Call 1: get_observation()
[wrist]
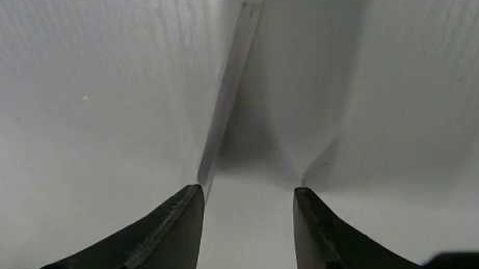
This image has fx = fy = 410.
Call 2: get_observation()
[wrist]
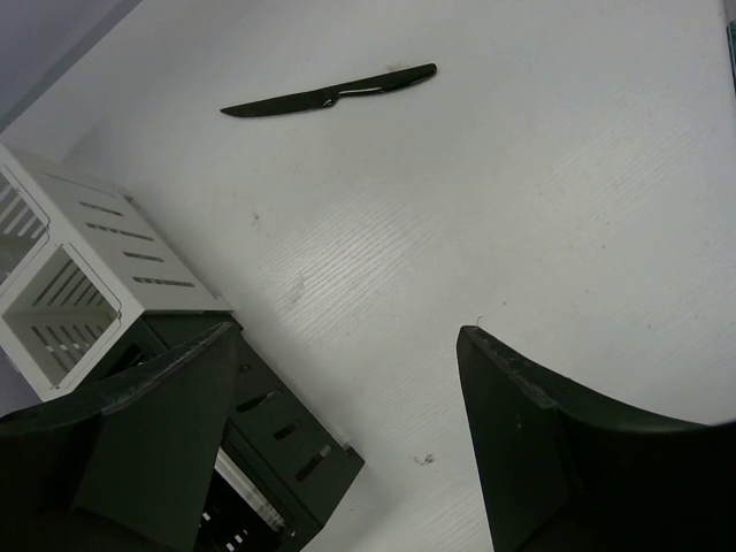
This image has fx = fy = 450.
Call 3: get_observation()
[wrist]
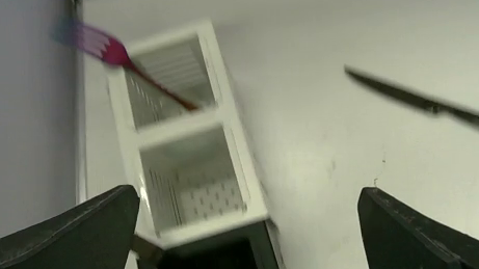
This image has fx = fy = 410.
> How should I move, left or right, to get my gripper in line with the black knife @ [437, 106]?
right
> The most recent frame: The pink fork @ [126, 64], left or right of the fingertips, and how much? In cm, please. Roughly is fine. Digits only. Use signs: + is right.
-12
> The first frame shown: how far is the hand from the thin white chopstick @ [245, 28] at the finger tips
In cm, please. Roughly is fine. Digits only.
7
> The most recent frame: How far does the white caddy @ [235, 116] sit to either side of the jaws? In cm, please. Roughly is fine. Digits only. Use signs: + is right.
-2
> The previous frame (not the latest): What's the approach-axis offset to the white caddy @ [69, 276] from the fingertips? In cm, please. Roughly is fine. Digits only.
15
